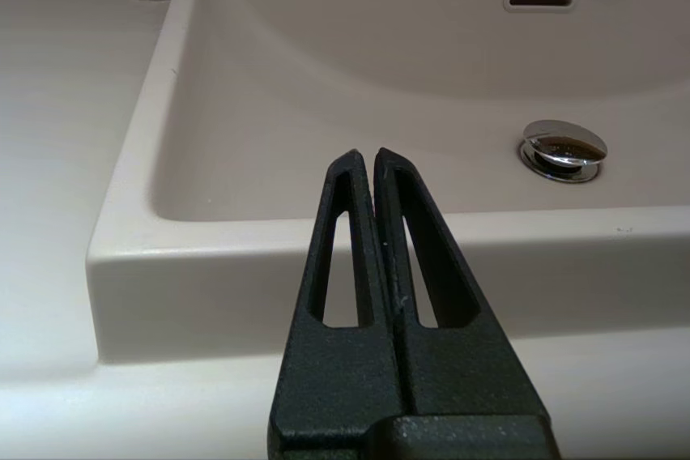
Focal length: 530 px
I'm curious, is the chrome drain plug narrower than 26 mm? (Y/N) Answer: N
Should the chrome drain plug be slid right or left to be centred horizontally, assuming the camera doesn't move? Answer: Left
